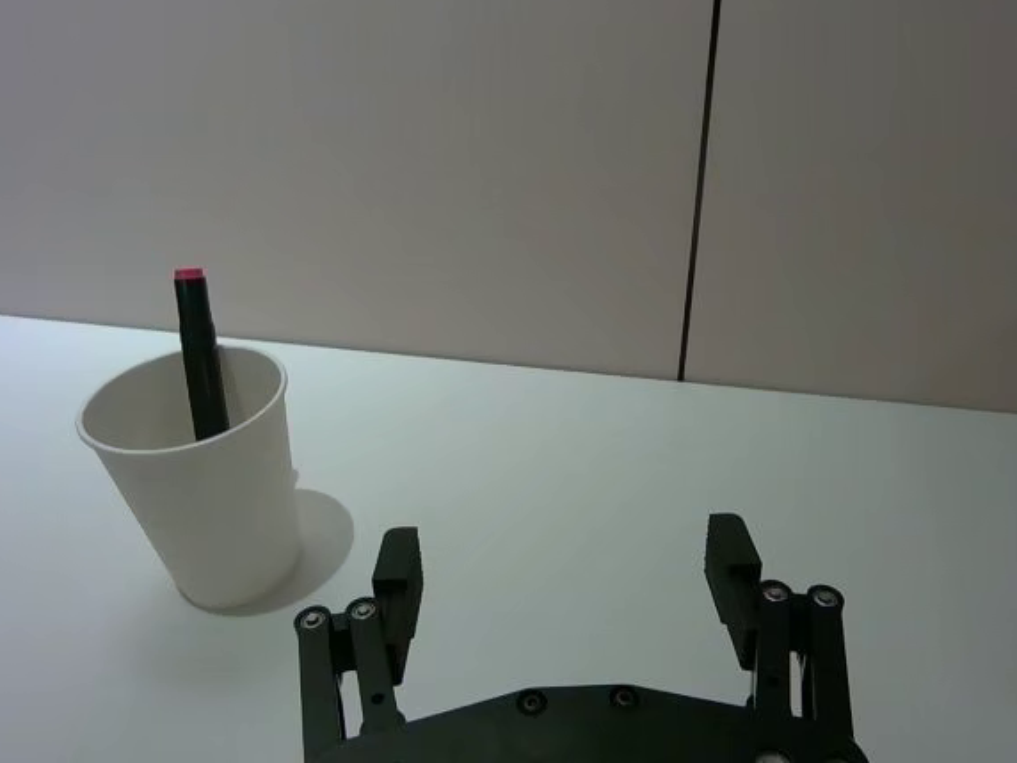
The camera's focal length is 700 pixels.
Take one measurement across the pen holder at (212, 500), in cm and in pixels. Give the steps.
True size: about 12.7 cm
Opposite edges: (154, 360), (289, 569)
Apparent size = sqrt((289 - 154)^2 + (569 - 360)^2) = 249 px
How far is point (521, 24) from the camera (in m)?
0.426
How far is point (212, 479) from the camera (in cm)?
30.3
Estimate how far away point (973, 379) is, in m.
0.477
